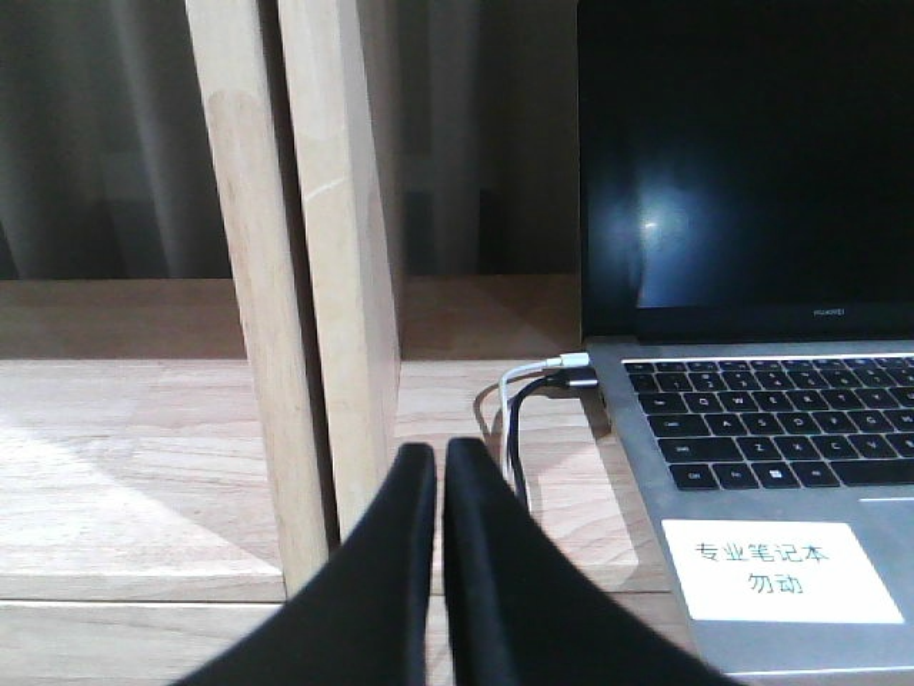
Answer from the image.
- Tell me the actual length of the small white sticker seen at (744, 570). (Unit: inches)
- 3.1 inches
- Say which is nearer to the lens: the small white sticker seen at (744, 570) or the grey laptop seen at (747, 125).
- The small white sticker
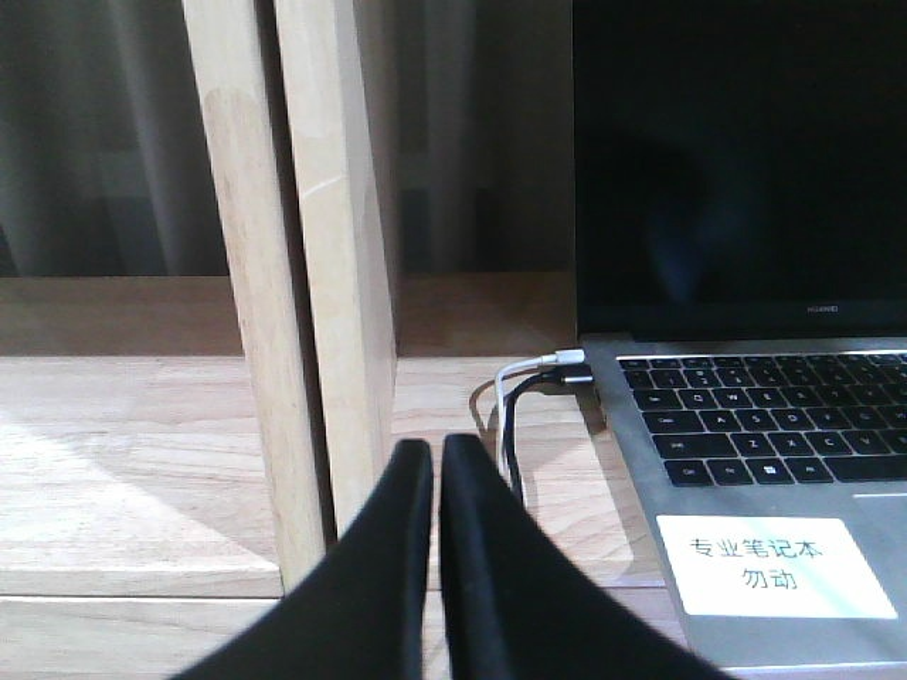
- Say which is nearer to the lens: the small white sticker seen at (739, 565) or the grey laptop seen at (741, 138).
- The small white sticker
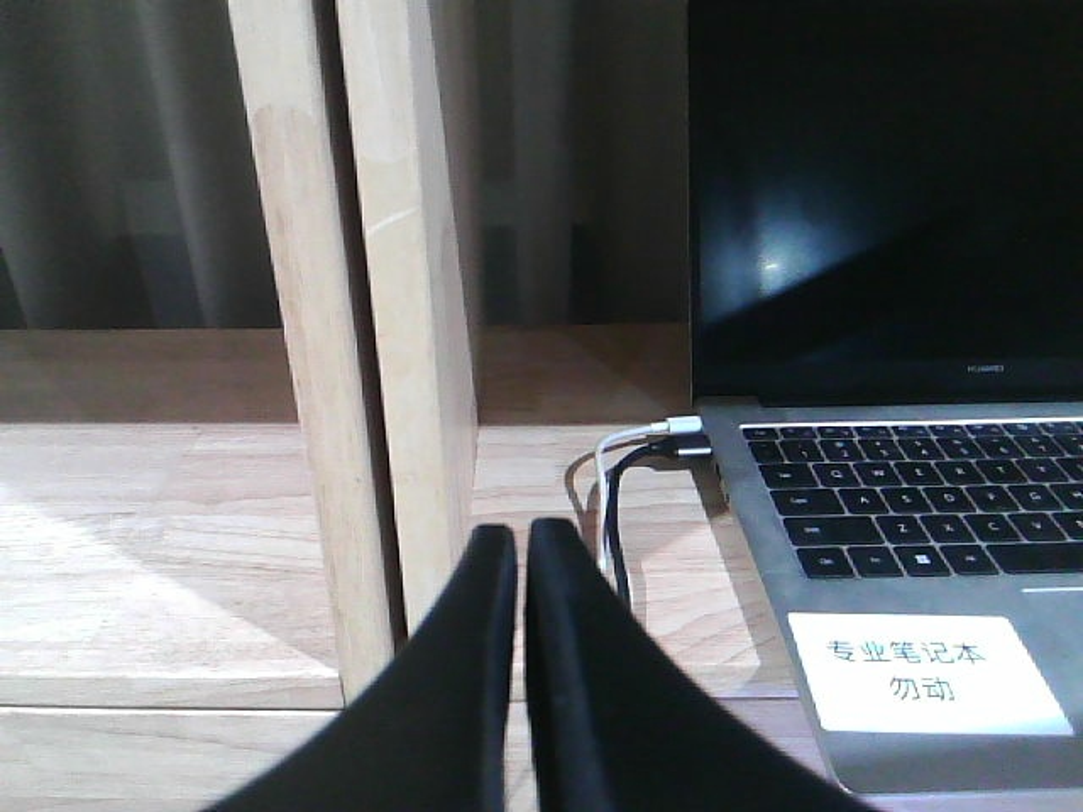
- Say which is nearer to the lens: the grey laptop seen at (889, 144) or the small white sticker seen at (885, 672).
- The small white sticker
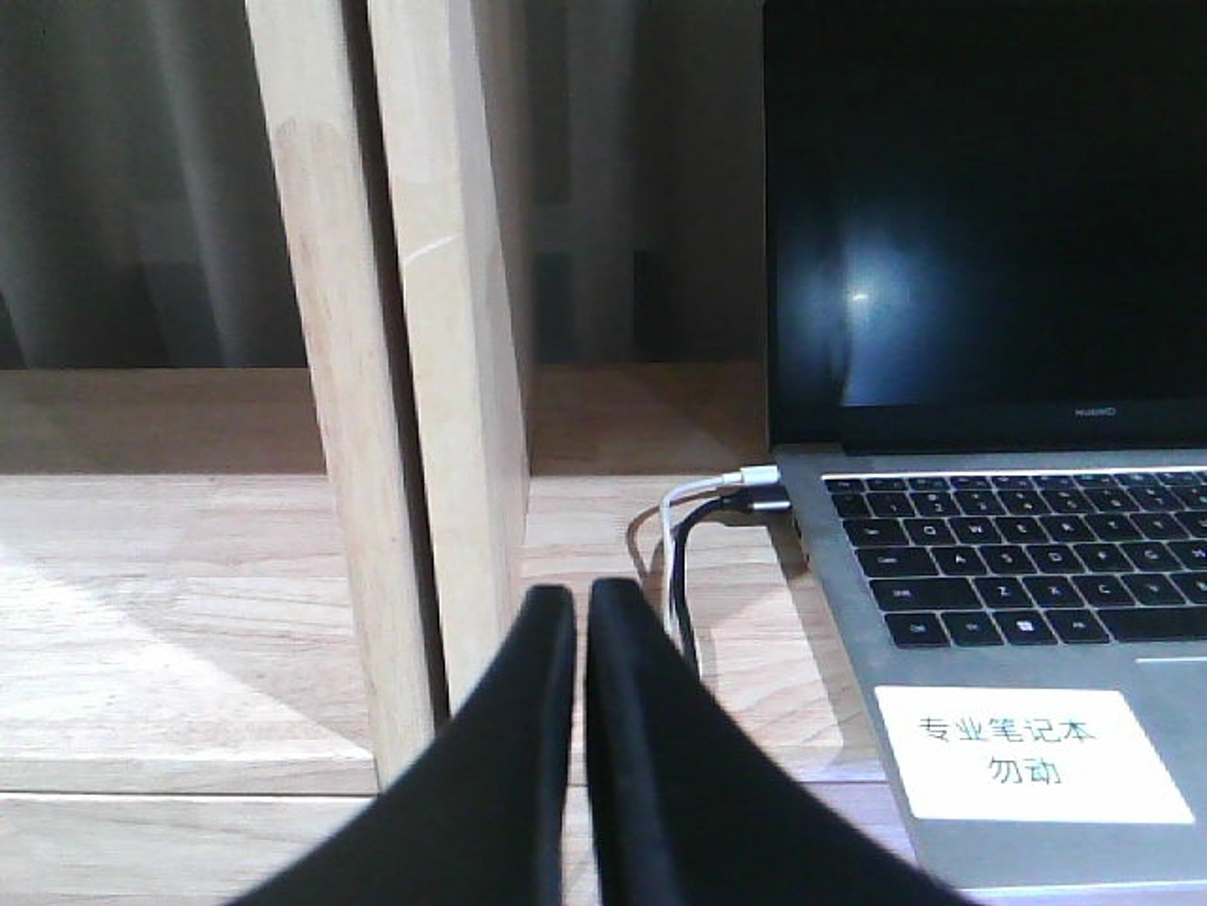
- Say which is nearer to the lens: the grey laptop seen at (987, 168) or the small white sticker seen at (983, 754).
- The small white sticker
